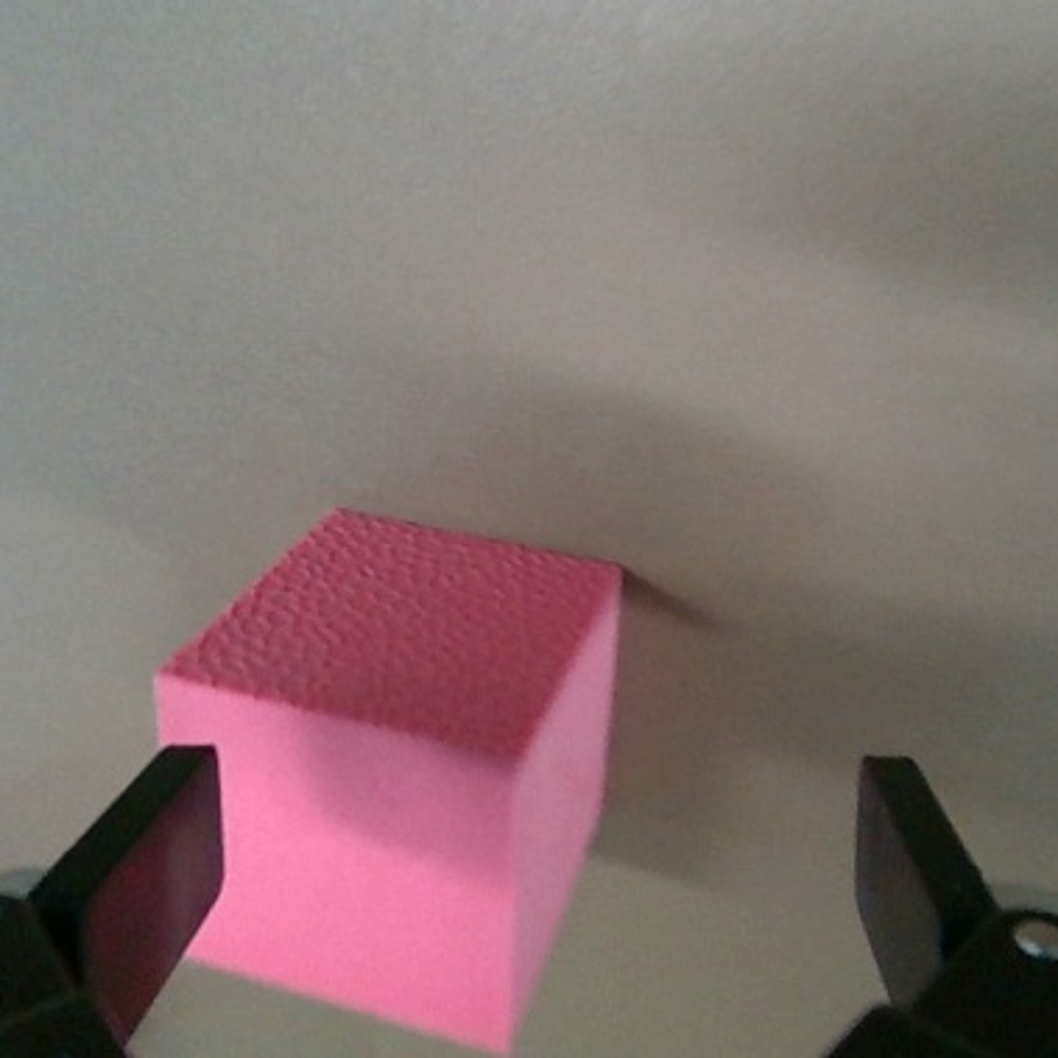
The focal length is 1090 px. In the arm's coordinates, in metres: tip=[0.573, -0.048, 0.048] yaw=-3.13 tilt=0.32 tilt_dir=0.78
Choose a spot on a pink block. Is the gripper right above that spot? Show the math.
Pink block: at (397, 696)
Going straight down, the gripper lands at: (543, 803)
Error right in the picture ≈ -0.024 m
Error up in the picture ≈ 0.014 m
Picture right, in the arm's axes = (cos(yaw), sin(yaw)) = (cos(-3.13), sin(-3.13)) = (-1.000, -0.012)
Picture up, in the arm's axes = (-sin(yaw), cos(yaw)) = (0.012, -1.000)
Move = error right × picture right + error up × picture up = -0.024 × (-1.000, -0.012) + 0.014 × (0.012, -1.000) = (0.024, -0.014) m
Goal = tip + move = (0.573, -0.048) + (0.024, -0.014) = (0.597, -0.062) m
Distance to move = √(0.024² + (-0.014)²) = 0.028 m
Lined up (within 0.02 m)? 0.028 ≥ 0.02, so no
